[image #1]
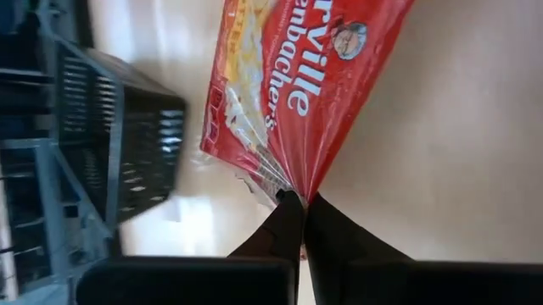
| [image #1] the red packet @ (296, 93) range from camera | 10cm. |
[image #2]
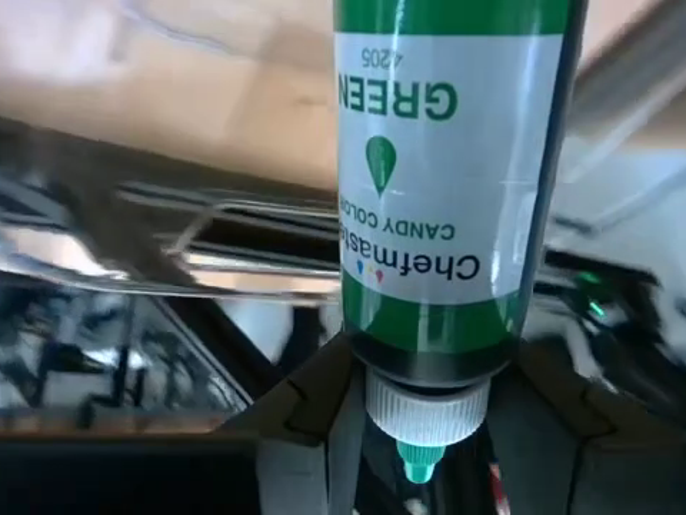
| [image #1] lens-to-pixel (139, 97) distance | 17cm. |
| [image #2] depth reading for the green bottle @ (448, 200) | 7cm. |
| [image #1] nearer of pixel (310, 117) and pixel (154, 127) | Pixel (310, 117). |
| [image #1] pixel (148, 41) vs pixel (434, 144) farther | Pixel (148, 41). |
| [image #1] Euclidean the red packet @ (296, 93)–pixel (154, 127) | 13cm. |
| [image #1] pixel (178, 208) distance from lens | 23cm. |
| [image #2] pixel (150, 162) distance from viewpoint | 26cm. |
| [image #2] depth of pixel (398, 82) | 6cm. |
